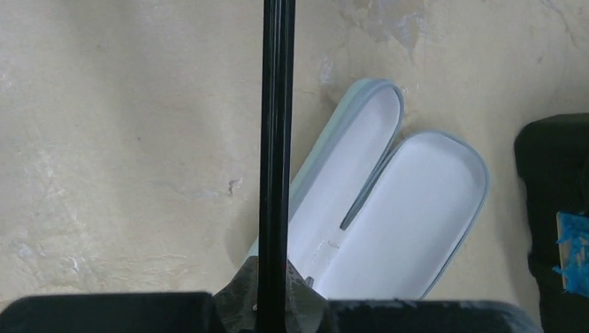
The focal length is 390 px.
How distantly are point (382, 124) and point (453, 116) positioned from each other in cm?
7.8

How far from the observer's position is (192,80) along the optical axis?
27.5 cm

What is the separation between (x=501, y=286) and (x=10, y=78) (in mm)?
451

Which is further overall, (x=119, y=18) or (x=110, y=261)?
(x=110, y=261)

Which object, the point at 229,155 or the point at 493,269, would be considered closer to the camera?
the point at 229,155

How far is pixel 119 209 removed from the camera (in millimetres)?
273

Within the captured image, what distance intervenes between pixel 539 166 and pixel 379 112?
0.513 feet

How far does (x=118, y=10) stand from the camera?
25.4cm

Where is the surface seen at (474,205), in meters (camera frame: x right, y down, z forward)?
(0.156, 0.034, 0.340)

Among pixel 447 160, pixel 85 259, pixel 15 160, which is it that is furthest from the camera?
pixel 447 160

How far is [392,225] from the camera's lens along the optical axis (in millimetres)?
336

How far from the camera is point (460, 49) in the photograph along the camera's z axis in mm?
335

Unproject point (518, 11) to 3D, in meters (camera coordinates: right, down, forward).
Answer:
(0.200, -0.139, 0.346)

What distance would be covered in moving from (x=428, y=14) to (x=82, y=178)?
30.0 cm

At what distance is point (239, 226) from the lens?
30.1 centimetres

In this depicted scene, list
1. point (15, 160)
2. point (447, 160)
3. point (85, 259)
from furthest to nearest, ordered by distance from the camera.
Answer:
point (447, 160)
point (85, 259)
point (15, 160)

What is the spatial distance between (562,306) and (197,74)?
1.217 ft

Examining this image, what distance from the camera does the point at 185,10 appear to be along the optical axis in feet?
0.874

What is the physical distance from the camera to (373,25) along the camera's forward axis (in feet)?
1.012

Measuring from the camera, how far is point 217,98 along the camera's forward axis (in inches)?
11.09

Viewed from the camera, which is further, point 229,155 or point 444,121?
point 444,121

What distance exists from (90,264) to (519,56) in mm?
401

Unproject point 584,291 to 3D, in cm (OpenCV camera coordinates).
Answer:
(21.8, 9.4, 30.0)
